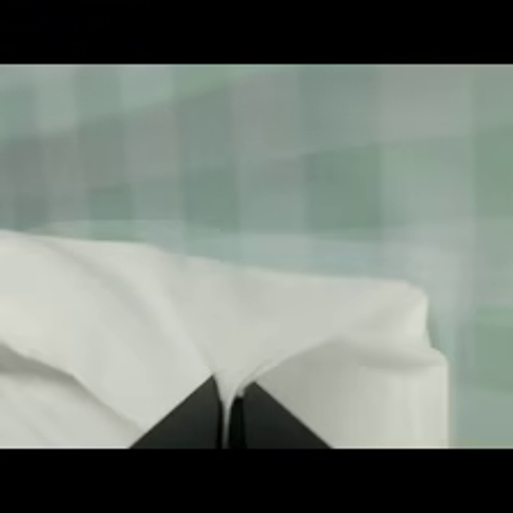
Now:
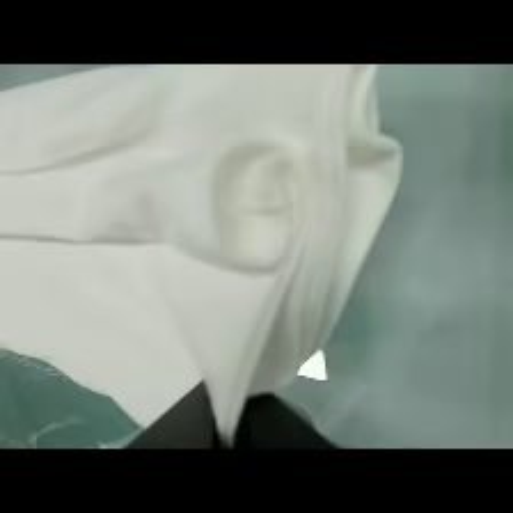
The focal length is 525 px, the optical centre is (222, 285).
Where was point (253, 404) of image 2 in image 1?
on the gripper
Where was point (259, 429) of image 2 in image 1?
on the gripper
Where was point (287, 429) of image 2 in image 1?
on the gripper
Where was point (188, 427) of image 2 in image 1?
on the gripper
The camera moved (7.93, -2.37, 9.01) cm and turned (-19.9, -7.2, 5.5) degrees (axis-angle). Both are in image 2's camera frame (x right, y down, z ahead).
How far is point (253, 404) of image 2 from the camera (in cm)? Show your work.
Match in image 1: it moves with the camera, so can't triangulate
Depth ≈ 16.2 cm
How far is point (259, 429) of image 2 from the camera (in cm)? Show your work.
Match in image 1: it moves with the camera, so can't triangulate
Depth ≈ 14.5 cm
